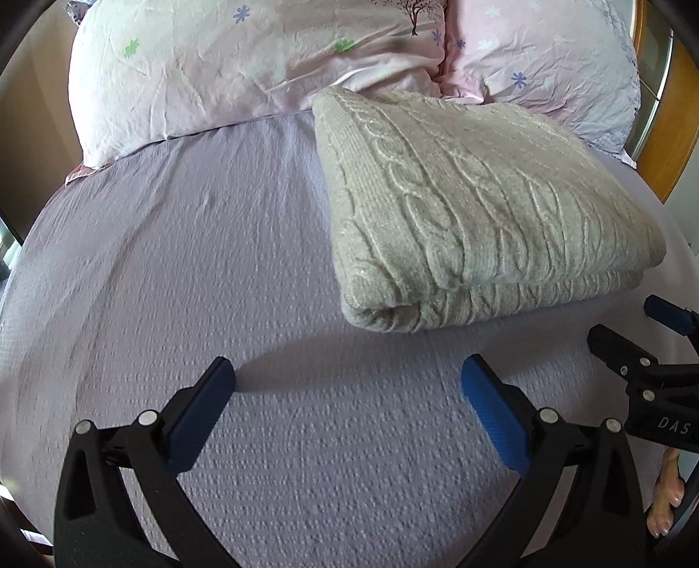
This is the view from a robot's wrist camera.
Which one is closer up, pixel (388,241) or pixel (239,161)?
pixel (388,241)
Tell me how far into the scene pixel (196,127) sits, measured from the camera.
24.4 centimetres
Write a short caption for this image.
A gripper reaches toward a folded knit on a bed.
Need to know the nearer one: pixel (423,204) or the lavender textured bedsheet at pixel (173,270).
pixel (423,204)
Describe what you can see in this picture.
A folded beige cable-knit item lies on a bed with a greyish-lavender sheet, with pale patterned pillows behind it, black gripper fingers with blue pads in front, and part of a person's hand at the lower right.
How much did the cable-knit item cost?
The photo doesn't show a price, so I can't tell what it cost.
